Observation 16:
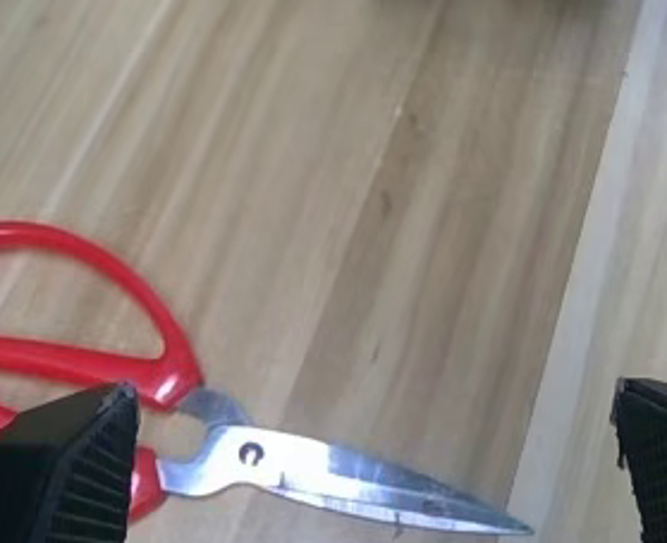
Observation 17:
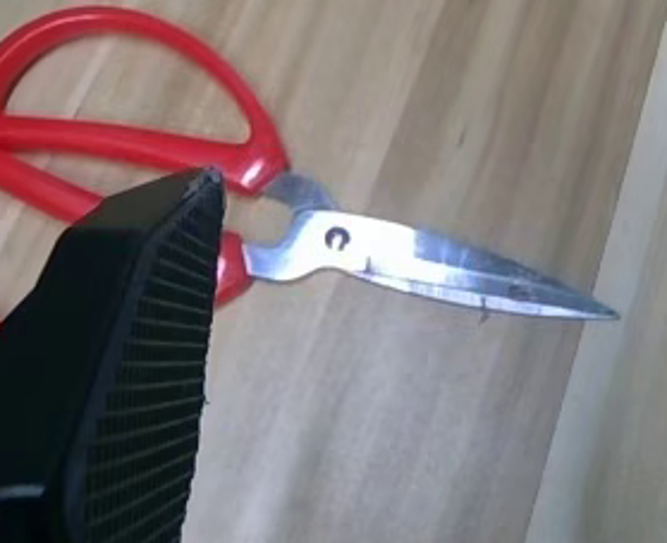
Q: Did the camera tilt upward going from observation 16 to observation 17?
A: no
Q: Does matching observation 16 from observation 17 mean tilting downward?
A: no
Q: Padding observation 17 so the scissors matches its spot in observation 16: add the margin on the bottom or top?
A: top
